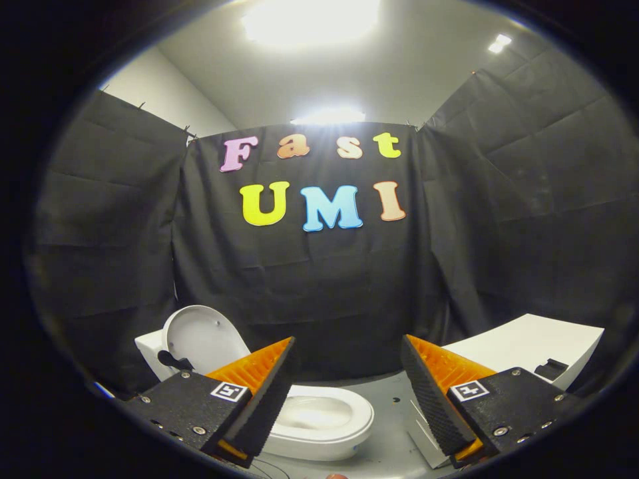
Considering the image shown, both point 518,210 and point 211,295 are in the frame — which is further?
point 211,295

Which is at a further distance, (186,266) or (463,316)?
(186,266)

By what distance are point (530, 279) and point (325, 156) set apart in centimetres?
136.4

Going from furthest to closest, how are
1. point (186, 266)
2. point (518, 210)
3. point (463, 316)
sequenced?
point (186, 266) → point (463, 316) → point (518, 210)

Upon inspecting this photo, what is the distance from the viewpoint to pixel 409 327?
1.134m

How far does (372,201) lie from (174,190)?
1.364 metres

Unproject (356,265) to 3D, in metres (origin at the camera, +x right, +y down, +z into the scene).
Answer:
(0.201, 0.161, 1.177)

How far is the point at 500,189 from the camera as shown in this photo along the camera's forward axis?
0.691 metres

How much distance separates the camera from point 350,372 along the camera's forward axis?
1.108m

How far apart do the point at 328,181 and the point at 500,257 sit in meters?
1.050

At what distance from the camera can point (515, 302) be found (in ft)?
2.036

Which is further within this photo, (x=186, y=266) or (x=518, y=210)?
(x=186, y=266)

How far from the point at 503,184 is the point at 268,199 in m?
1.235

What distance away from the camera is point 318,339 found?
1130mm

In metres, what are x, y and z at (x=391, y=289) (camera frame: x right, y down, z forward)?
(0.403, 0.323, 1.157)

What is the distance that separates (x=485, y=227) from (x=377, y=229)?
23.59 inches

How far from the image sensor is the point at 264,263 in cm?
119.6

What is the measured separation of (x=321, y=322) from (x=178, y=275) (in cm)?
96.2

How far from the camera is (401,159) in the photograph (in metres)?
1.295

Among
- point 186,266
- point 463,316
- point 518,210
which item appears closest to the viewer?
point 518,210

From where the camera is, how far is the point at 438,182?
1149 millimetres

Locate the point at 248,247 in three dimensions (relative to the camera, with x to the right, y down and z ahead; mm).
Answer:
(-411, 47, 1213)

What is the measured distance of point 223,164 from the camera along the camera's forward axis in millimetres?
1325
